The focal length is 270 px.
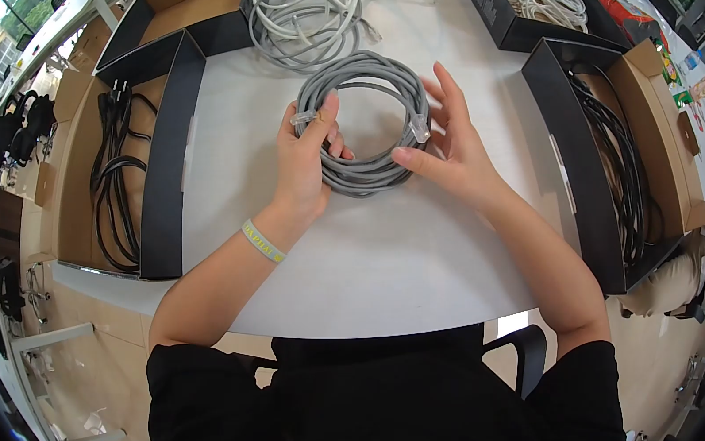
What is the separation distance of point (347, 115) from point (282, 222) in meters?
0.153

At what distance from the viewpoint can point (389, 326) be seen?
0.922 ft

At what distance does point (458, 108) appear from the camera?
21.8 centimetres

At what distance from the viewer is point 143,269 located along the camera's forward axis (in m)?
0.213

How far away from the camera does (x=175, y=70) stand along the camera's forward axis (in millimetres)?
255

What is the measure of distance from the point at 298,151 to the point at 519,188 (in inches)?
10.19

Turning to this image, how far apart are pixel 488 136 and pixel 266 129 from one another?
277 mm

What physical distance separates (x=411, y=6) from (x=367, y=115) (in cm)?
22.6

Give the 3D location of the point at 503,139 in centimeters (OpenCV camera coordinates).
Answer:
(19.3, -9.8, 29.5)

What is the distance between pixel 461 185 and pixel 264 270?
194 millimetres

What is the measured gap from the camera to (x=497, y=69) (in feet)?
1.011

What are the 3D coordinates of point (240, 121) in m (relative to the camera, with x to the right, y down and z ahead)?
(-0.145, -0.123, 0.312)

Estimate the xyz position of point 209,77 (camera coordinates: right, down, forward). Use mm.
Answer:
(-215, -206, 324)

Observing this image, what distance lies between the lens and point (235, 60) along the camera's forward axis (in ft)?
1.076

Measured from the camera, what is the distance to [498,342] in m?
0.489

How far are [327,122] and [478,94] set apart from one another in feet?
0.742

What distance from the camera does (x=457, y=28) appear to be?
1.049 ft

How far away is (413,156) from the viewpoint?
0.699 ft
